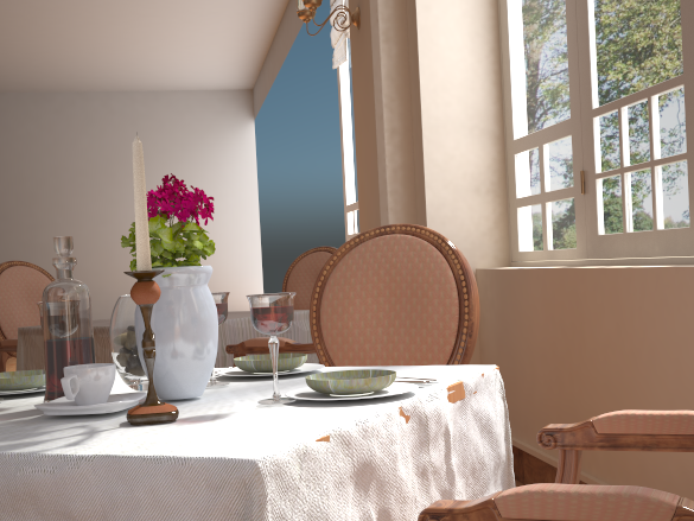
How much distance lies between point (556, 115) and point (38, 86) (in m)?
15.2

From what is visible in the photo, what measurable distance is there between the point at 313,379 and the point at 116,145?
17.6m

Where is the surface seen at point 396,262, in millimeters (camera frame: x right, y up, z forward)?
(108, -5, 2268)

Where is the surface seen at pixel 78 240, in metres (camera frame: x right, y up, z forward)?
(-4.56, 0.34, 18.31)

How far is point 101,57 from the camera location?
15555 millimetres

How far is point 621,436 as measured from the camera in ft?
4.67

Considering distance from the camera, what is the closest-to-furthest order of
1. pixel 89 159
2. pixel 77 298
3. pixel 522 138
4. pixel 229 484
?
pixel 229 484, pixel 77 298, pixel 522 138, pixel 89 159

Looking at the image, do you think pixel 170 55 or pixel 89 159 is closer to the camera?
pixel 170 55

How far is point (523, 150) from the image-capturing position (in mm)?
4126

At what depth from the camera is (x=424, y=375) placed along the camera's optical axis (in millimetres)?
1549

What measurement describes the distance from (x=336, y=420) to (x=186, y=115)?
1790cm

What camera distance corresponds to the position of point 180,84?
1806 centimetres

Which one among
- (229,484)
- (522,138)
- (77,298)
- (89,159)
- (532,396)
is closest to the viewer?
(229,484)

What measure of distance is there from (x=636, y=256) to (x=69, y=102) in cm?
1640

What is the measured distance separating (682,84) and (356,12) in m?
2.22

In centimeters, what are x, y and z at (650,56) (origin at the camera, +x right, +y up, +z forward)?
(88, 59, 301)

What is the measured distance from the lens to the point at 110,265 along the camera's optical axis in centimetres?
1839

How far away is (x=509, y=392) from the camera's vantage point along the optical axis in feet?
13.0

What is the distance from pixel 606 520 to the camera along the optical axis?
0.96 meters

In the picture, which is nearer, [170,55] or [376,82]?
[376,82]

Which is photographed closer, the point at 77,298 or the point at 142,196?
the point at 142,196

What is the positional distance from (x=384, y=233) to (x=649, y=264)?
1085 millimetres

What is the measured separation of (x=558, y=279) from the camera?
3.39 meters
